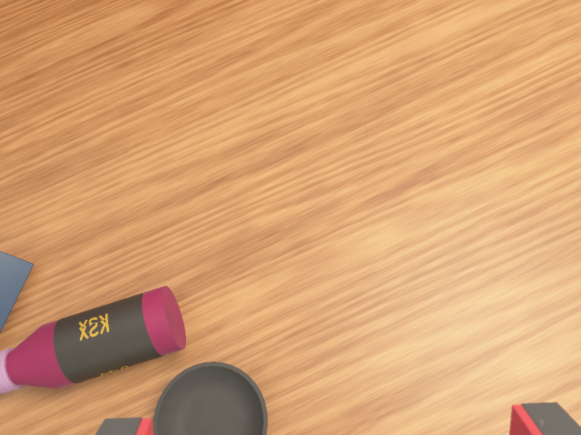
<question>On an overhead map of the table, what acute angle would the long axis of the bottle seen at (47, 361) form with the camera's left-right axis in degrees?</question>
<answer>17</answer>
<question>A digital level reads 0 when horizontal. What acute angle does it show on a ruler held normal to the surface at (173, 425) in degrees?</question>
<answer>51</answer>
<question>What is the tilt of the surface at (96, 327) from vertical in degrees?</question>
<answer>81</answer>
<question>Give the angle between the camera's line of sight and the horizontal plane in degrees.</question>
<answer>69</answer>
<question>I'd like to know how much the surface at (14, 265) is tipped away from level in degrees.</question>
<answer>39</answer>
